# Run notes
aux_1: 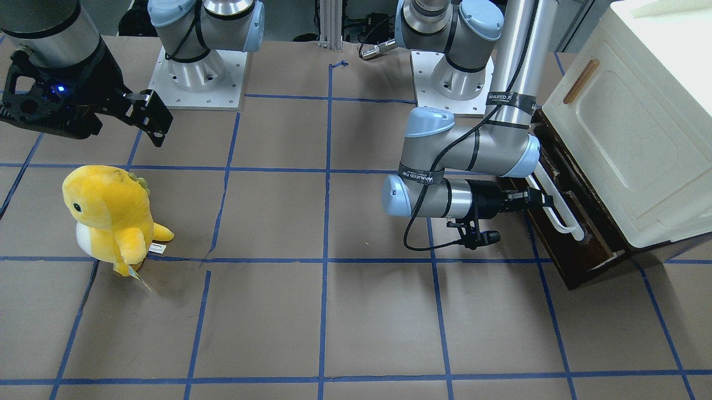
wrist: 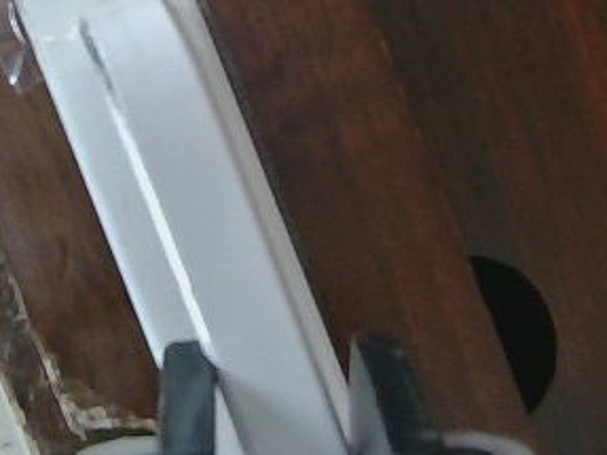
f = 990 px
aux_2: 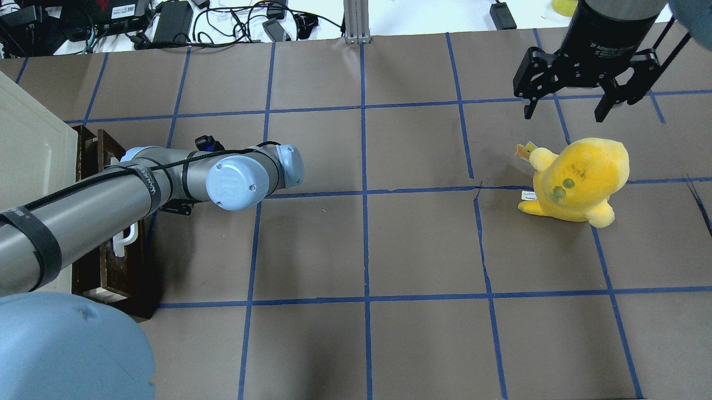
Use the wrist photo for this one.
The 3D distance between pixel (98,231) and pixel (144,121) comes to 4.4 cm.
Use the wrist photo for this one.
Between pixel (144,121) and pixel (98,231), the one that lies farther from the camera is pixel (98,231).
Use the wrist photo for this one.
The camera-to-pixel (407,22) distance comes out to 20.7 cm.
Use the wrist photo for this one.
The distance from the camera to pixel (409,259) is 20.0 cm.
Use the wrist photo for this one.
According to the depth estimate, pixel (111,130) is 16.6 cm from the camera.
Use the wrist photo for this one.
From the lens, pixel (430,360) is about 20.1 cm away.
